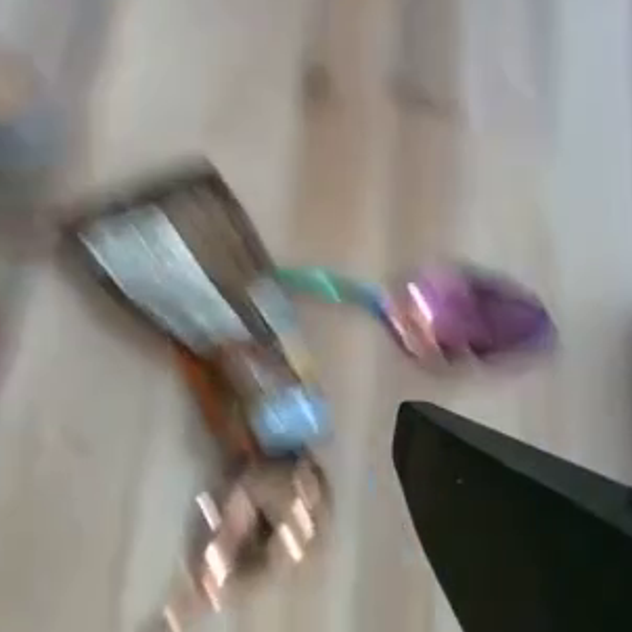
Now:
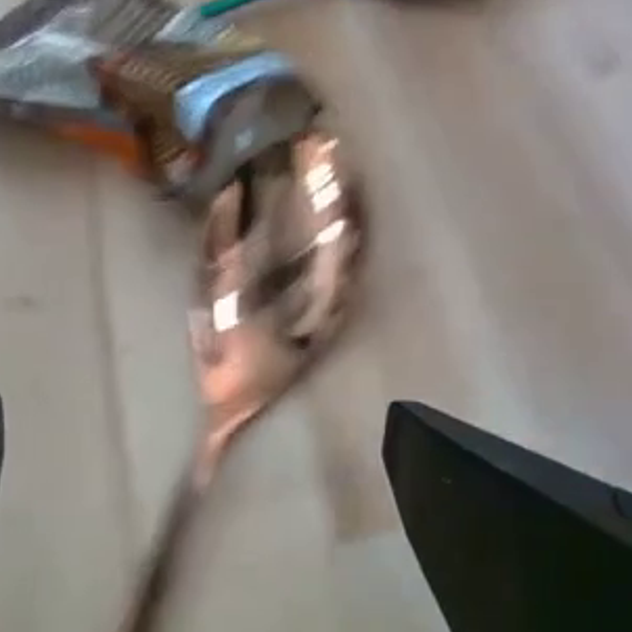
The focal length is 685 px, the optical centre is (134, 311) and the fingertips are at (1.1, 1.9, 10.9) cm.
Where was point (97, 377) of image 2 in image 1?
[117, 530]
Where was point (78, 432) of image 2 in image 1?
[93, 565]
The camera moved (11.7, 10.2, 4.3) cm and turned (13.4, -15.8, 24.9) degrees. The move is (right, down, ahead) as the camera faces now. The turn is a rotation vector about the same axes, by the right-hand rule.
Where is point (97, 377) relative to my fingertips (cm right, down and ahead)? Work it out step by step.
Match in image 1: (117, 530)
Lens distortion: small
With the camera's turn undone = (117, 530) rotated by (-13.4, 15.8, -24.9) degrees = (464, 678)
Parallax in x = 464 - 97 = 367 px
Pixels from centre = 464 - 134 = 330 px
Depth = (focal length · move right - pixels from centre · move ahead) / parallax = (685 · 11.7 - 330 · 4.3) / 367 = (8014.5 - 1419) / 367 = 6595.5 / 367 = 18.0 cm
Right of the camera = (x - centre x) · depth / focal length = (97 - 134) · 18.0 / 685 = -1.0 cm
Down from the camera = (y - centre y) · depth / focal length = (377 - 311) · 18.0 / 685 = 1.7 cm
Offset = (right, down, depth) - fingertips = (-1.0, 1.7, 18.0) - (1.1, 1.9, 10.9) = (-2.1, -0.2, 7.1) cm
Between the fingers? no
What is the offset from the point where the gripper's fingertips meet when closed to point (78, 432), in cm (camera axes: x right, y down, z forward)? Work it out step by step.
Match in image 1: (93, 565)
Lens distortion: small
With the camera's turn undone = (93, 565) rotated by (-13.4, 15.8, -24.9) degrees = (458, 730)
Parallax in x = 458 - 78 = 380 px
Pixels from centre = 458 - 134 = 324 px
Depth = (focal length · move right - pixels from centre · move ahead) / parallax = (685 · 11.7 - 324 · 4.3) / 380 = (8014.5 - 1393.2) / 380 = 6621.3 / 380 = 17.4 cm
Right of the camera = (x - centre x) · depth / focal length = (78 - 134) · 17.4 / 685 = -1.4 cm
Down from the camera = (y - centre y) · depth / focal length = (432 - 311) · 17.4 / 685 = 3.1 cm
Offset = (right, down, depth) - fingertips = (-1.4, 3.1, 17.4) - (1.1, 1.9, 10.9) = (-2.5, 1.2, 6.5) cm
Between the fingers? no
